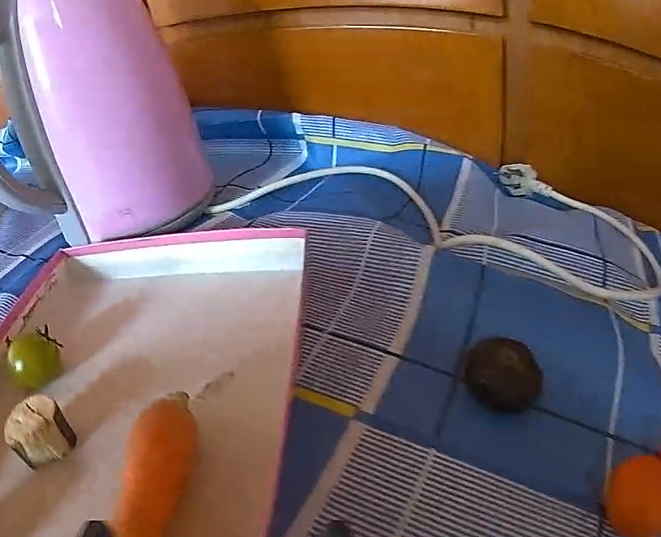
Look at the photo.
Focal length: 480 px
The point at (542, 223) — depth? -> I'd say 37.9 cm.
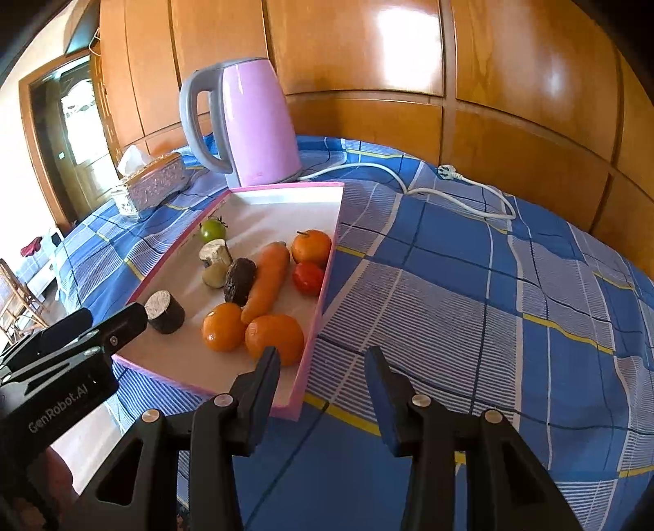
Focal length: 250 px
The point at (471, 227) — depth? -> I'd say 27.3 cm.
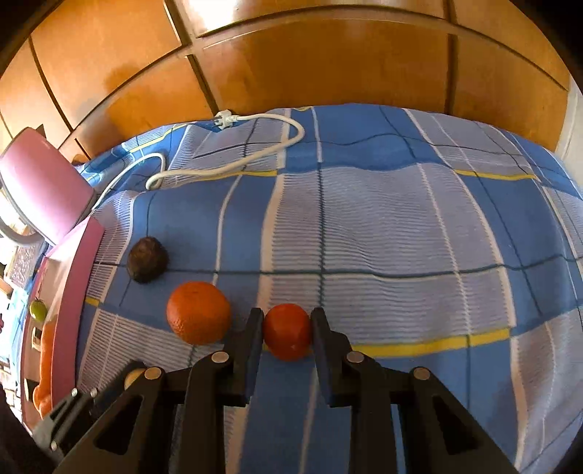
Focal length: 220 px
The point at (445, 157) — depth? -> I'd say 17.2 cm.
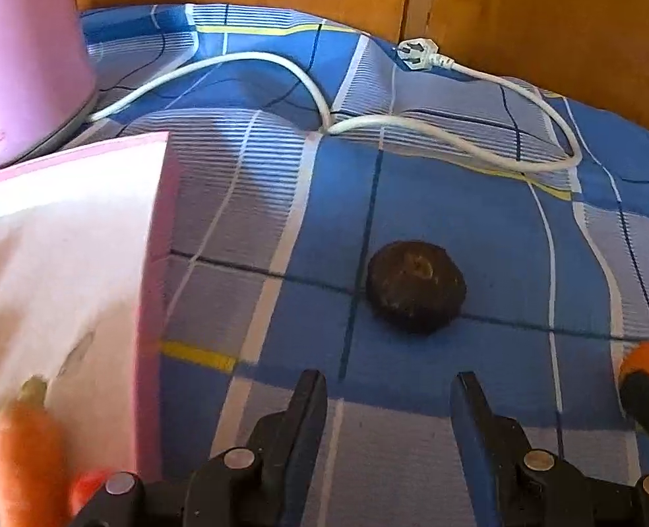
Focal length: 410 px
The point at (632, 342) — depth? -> I'd say 15.8 cm.
